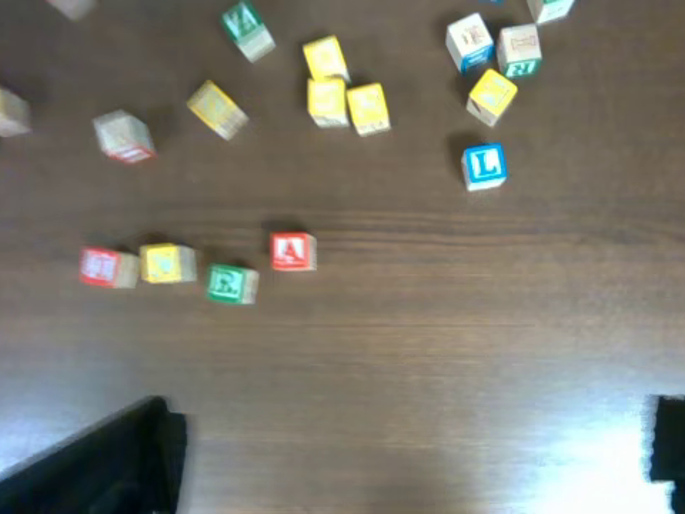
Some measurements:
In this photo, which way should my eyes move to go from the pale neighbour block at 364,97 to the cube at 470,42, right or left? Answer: right
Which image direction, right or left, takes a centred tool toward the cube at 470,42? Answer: right
